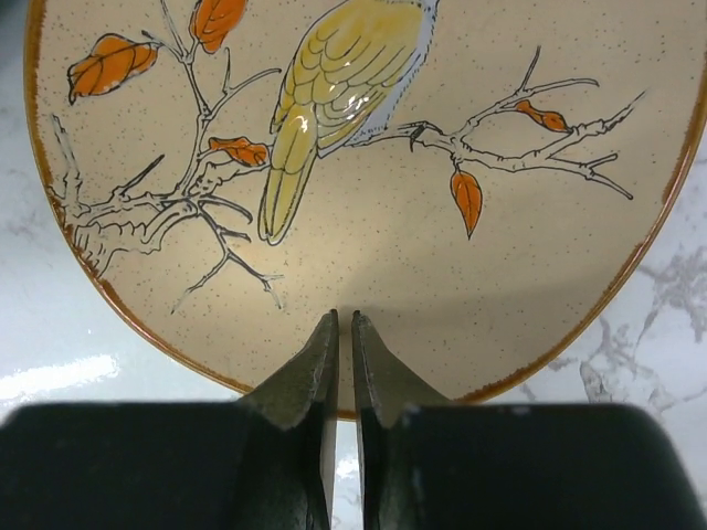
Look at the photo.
closer to camera (the surface at x=114, y=420 vs the surface at x=189, y=257) = the surface at x=114, y=420
lens-to-surface at x=270, y=78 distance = 13.7 cm
the surface at x=114, y=420–the surface at x=479, y=177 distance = 13.2 cm
distance between the surface at x=270, y=78 and the surface at x=554, y=56 = 8.7 cm
d(the surface at x=109, y=163, the surface at x=453, y=191) = 11.6 cm
range to the surface at x=554, y=56 = 12.7 cm
